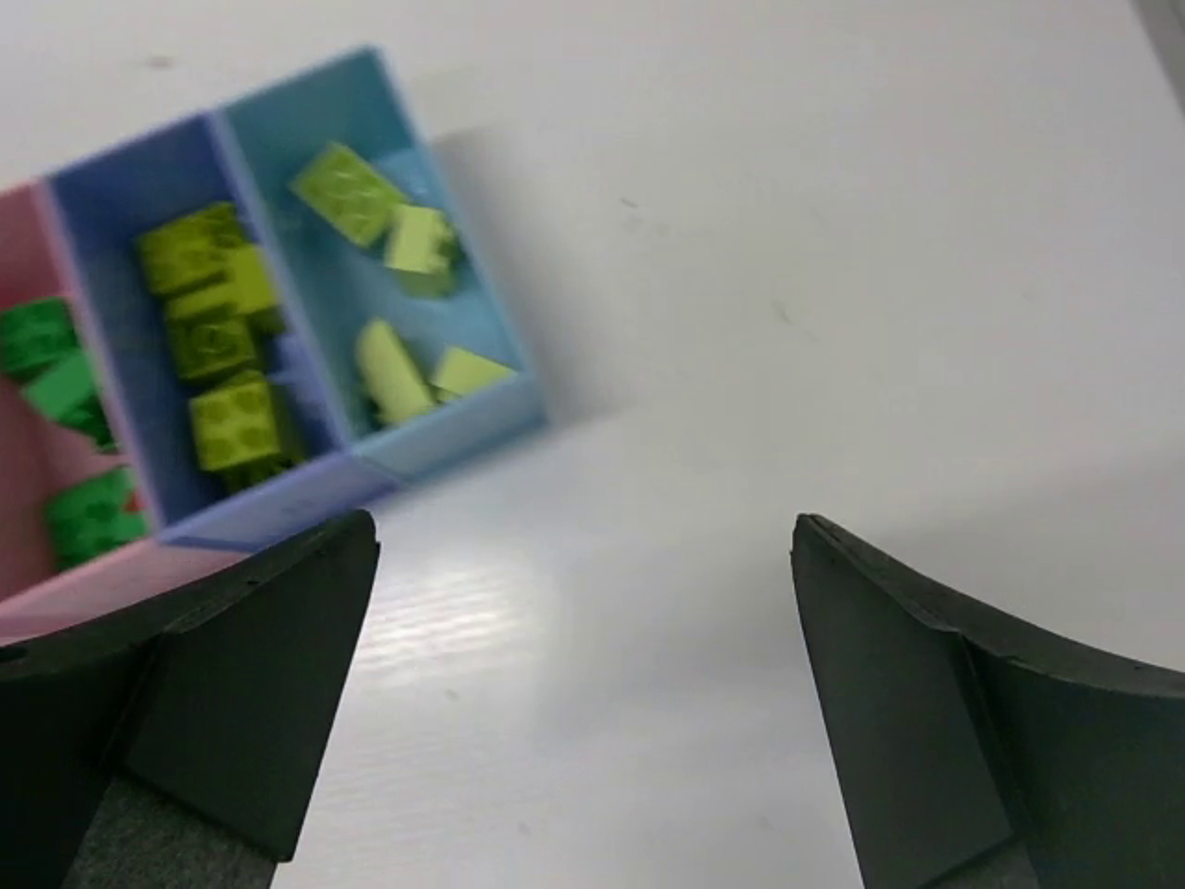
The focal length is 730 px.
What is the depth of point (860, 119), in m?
0.375
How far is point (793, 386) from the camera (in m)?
0.344
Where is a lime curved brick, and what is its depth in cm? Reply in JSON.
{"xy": [347, 193], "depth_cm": 34.1}
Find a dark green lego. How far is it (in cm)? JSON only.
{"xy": [39, 338], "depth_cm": 32.9}
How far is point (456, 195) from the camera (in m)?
0.369
